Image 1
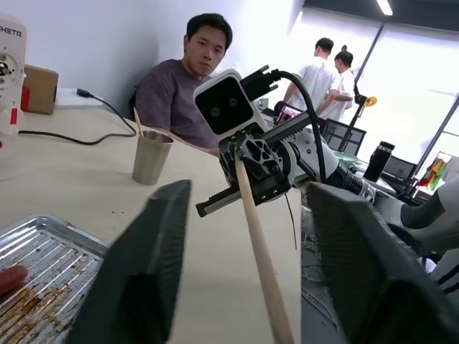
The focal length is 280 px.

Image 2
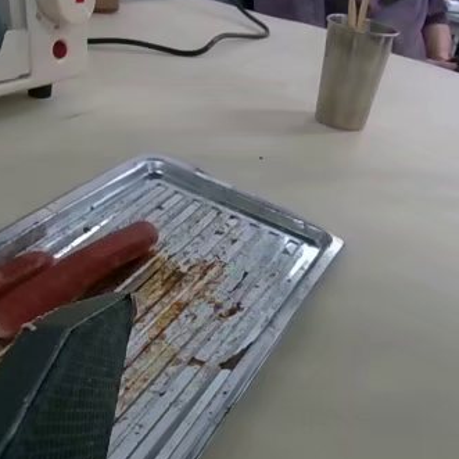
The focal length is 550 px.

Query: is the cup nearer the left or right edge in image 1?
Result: left
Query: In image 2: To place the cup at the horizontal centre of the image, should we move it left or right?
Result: left
